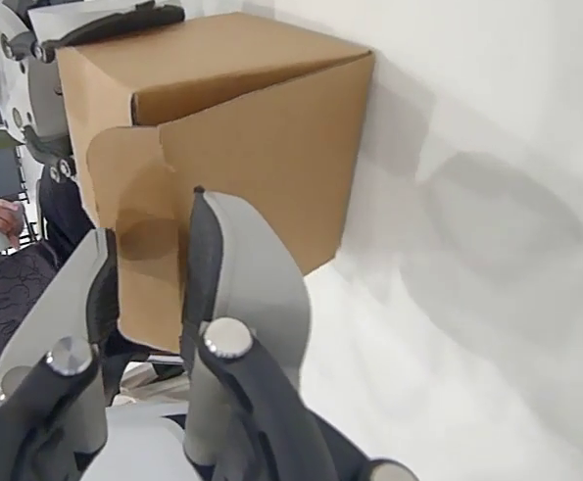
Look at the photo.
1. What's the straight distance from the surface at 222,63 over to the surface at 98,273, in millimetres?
~73 mm
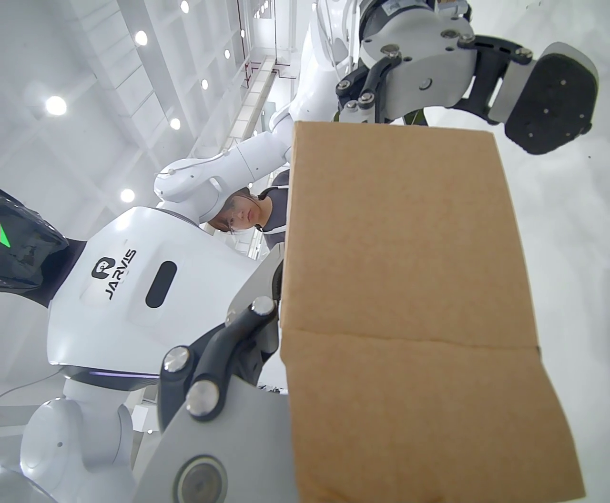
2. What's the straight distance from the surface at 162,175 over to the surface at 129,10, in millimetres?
~5515 mm
